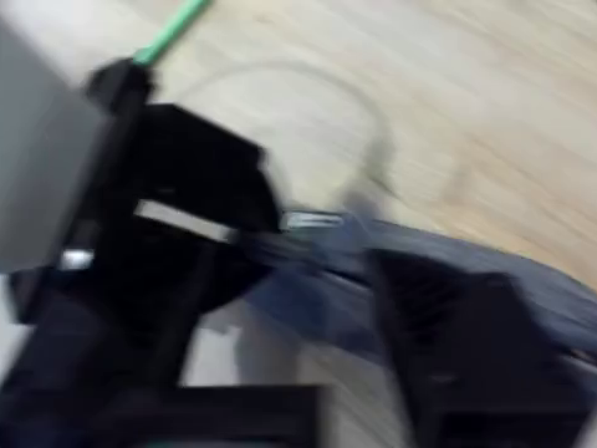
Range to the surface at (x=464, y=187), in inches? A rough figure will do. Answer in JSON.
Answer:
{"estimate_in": 12}
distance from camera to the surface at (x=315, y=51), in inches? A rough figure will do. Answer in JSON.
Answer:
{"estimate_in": 14}
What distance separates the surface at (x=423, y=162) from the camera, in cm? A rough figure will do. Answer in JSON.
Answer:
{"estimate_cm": 33}
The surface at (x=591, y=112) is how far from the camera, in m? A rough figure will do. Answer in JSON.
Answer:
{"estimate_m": 0.32}
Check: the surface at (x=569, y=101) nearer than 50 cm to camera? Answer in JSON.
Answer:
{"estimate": true}
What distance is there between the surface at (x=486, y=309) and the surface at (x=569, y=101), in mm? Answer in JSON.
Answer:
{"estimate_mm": 249}
